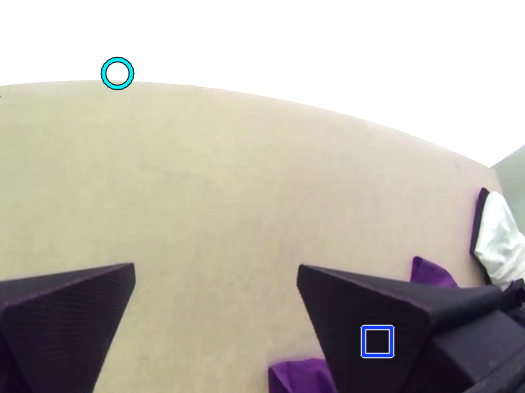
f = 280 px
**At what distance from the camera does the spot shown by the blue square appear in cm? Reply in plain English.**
Approximately 6.2 cm.

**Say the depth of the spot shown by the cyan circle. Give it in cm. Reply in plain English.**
42.0 cm or so.

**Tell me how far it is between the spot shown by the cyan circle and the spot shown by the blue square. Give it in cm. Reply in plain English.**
Approximately 53.5 cm.

